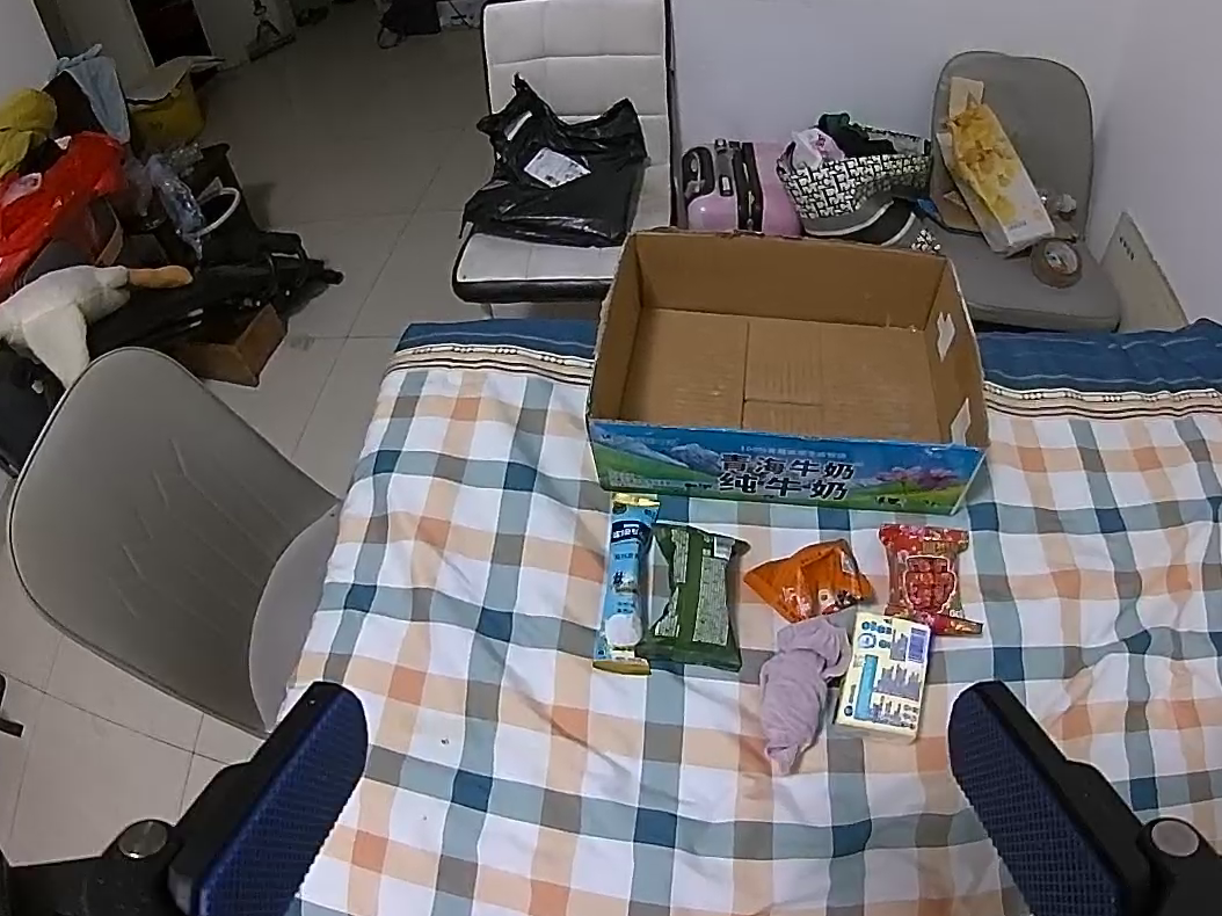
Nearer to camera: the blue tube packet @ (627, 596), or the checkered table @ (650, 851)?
the checkered table
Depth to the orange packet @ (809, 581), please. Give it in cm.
56.3 cm
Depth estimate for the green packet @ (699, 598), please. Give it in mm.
547 mm
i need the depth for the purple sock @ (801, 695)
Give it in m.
0.502 m
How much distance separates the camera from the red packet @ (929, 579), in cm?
56.0 cm
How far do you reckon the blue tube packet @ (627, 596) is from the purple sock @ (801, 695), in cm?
15.9 cm
